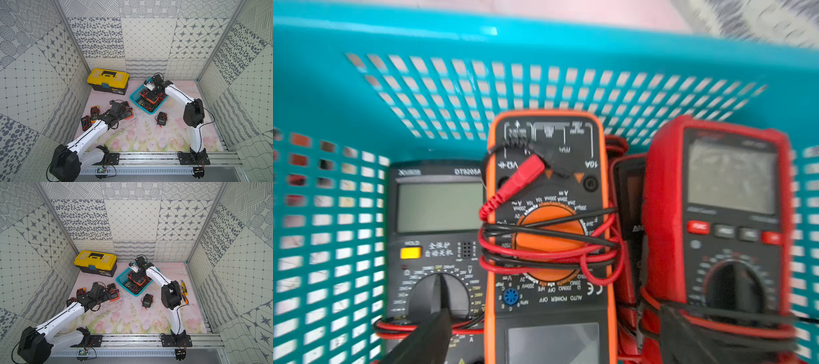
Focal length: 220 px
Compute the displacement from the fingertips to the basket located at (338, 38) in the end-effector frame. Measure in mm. Left 105 millimeters, up 103 millimeters, forward 65 millimeters.
